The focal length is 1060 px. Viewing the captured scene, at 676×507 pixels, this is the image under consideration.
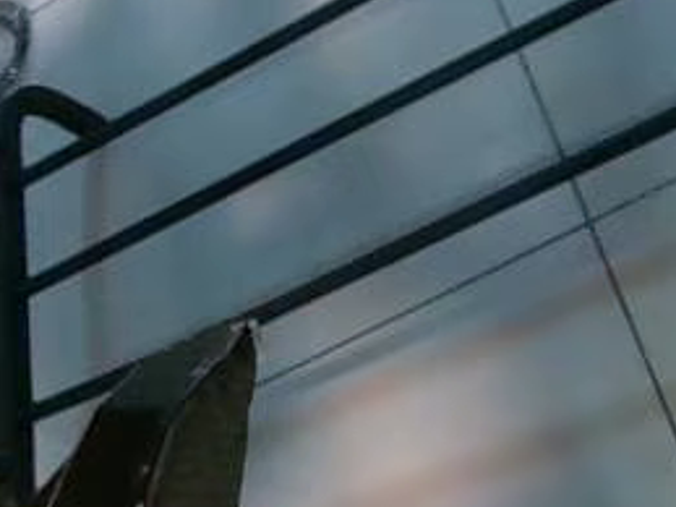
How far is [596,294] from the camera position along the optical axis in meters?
0.745

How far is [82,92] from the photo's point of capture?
102.8 cm

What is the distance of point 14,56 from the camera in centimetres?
108.5

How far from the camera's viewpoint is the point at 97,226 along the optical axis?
0.964 meters

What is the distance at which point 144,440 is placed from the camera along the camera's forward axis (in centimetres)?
8.9

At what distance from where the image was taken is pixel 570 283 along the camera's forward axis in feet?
2.478

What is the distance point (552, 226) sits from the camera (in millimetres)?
773

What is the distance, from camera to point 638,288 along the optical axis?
0.731 m

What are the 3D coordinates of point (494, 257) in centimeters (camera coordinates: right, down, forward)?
(11.8, 0.3, 78.9)

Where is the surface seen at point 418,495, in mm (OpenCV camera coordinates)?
(60, 174, 772)

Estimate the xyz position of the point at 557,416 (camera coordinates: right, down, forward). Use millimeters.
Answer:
(154, 115, 736)

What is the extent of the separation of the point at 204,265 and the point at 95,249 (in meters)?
0.086

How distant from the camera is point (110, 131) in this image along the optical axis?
92.3cm
